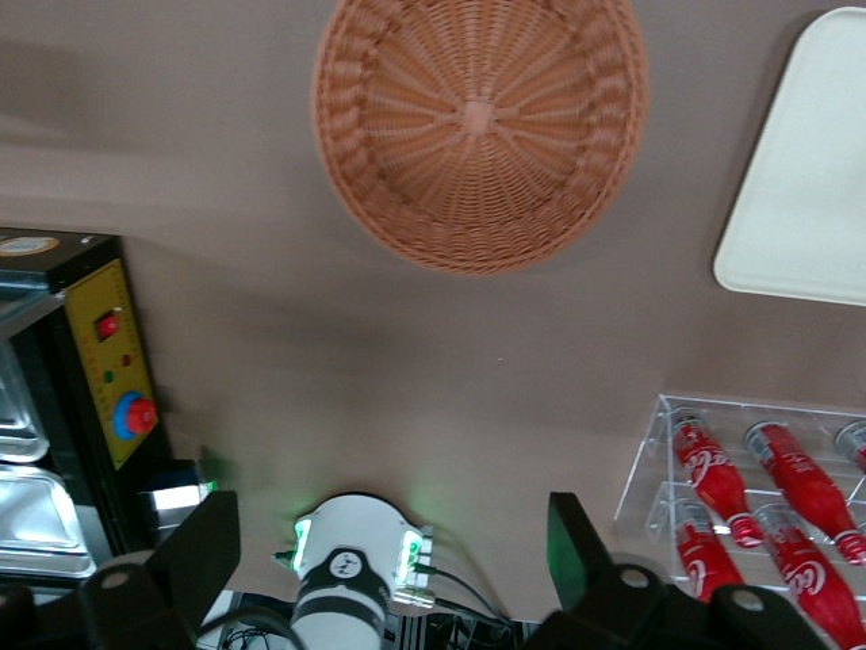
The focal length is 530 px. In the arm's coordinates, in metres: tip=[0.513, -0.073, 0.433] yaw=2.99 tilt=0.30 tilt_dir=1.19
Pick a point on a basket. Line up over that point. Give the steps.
Basket: pixel (479, 122)
Going straight down, the gripper lands at: (449, 203)
Gap right in the image ≈ 0.029 m
Gap up in the image ≈ 0.077 m
Image right, in the arm's axes = (cos(yaw), sin(yaw)) = (cos(2.99), sin(2.99)) = (-0.989, 0.151)
Image up, in the arm's axes = (-sin(yaw), cos(yaw)) = (-0.151, -0.989)
Move = gap right * image right + gap up * image up = 0.029 * (-0.989, 0.151) + 0.077 * (-0.151, -0.989) = (-0.040, -0.072) m
Target = tip + move = (0.513, -0.073) + (-0.040, -0.072) = (0.473, -0.145) m
Distance to move = sqrt((-0.040)^2 + (-0.072)^2) = 0.082 m
Lined up already (within 0.02 m)? 0.082 >= 0.02, so no
